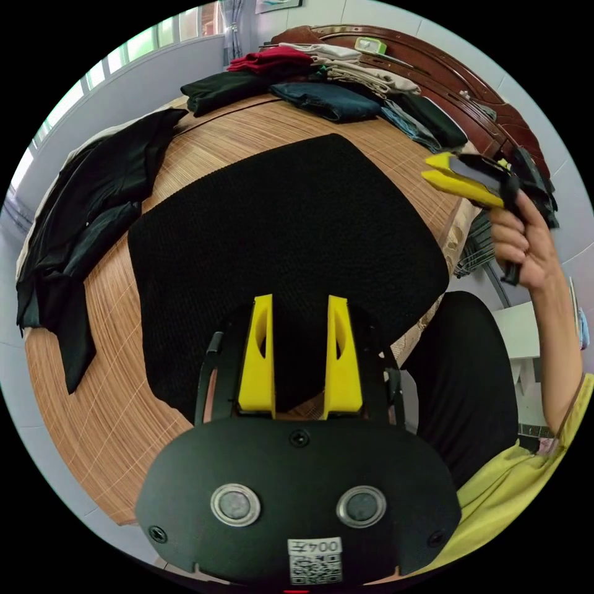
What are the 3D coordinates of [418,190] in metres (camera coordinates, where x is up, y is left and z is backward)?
(0.310, -0.331, -0.355)

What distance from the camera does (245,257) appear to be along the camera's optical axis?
0.722 ft

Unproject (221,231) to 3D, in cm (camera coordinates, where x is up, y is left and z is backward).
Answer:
(10.3, 11.2, -22.7)

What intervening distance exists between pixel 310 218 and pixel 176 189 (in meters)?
0.363

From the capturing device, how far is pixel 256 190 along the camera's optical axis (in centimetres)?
24.5

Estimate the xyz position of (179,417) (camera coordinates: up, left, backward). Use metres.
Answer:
(-0.185, 0.192, -0.206)

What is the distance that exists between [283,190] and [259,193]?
38 millimetres

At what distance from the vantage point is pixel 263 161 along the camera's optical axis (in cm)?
25.9

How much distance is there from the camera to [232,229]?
0.751 feet

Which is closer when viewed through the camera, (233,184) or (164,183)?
(233,184)

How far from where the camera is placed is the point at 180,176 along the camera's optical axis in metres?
0.321

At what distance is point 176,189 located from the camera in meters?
0.311

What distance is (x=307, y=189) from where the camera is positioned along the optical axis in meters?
0.244

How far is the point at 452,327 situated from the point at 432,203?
332 millimetres

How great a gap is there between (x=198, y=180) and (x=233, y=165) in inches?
2.78

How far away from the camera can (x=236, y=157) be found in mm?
342

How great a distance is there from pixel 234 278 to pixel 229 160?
14.59 inches

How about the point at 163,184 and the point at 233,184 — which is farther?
the point at 163,184

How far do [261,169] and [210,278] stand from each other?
21.7 centimetres

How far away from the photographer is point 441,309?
0.320 metres
